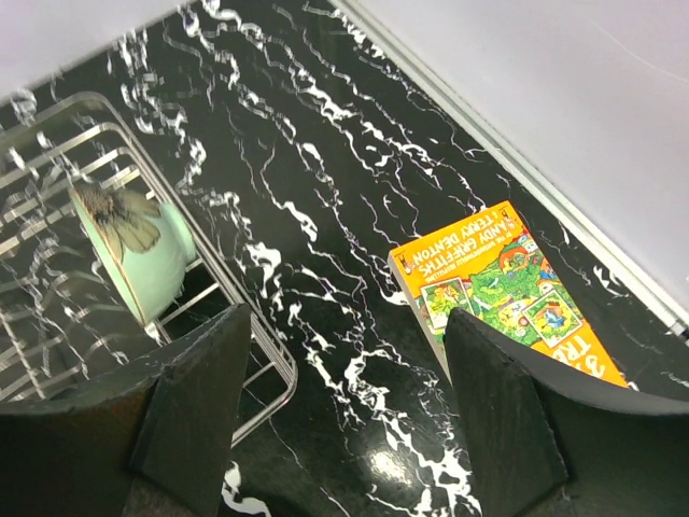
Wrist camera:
Who's farther from the camera here, the point at (18, 178) or the orange book at (507, 290)? Tell me briefly.
Answer:
The point at (18, 178) sits farther back.
In terms of distance to the camera, which is greater: the point at (638, 129) or the point at (188, 93)? Tell me briefly.
Answer:
That's the point at (188, 93).
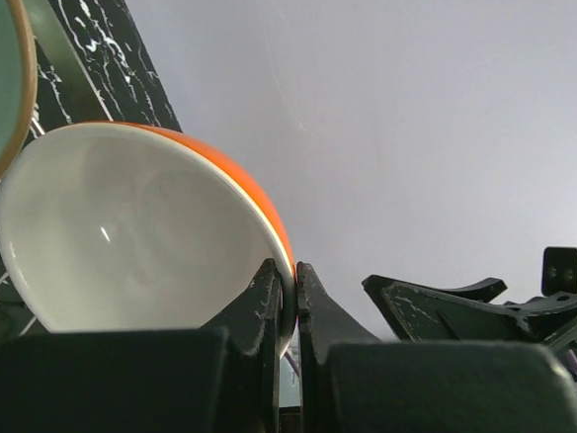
Who's farther from the camera here, the orange mug at (127, 237) or the point at (418, 13)? Tell me briefly.
Answer:
The point at (418, 13) sits farther back.
In terms of distance to the camera, which is greater: the point at (490, 168) or the point at (157, 338)? Tell me briefly.
Answer:
That's the point at (490, 168).
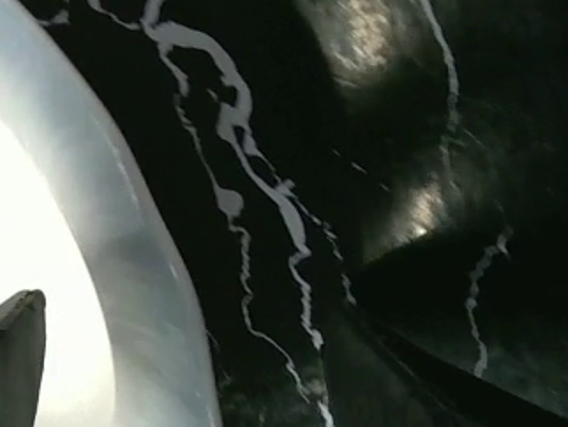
Who's farther from the camera here, the point at (179, 194) or the point at (159, 290)? Tell me briefly.
Answer:
The point at (179, 194) sits farther back.
In terms of distance to the camera, which is greater: the point at (411, 189) or the point at (108, 76)? Tell me briefly.
Answer:
That's the point at (108, 76).
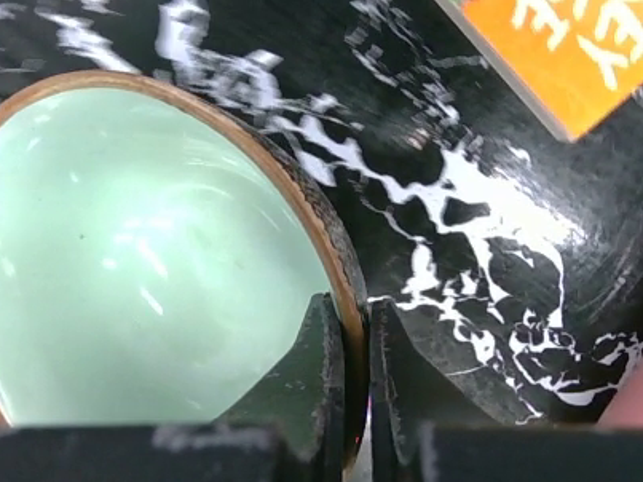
Who's farther from the camera here, the mint-green bowl at (123, 260) or the point at (581, 256)? Tell me briefly.
Answer:
The point at (581, 256) sits farther back.
In terms of distance to the camera, which is greater: the point at (331, 366) or the point at (449, 55)? Tell me briefly.
Answer:
That's the point at (449, 55).
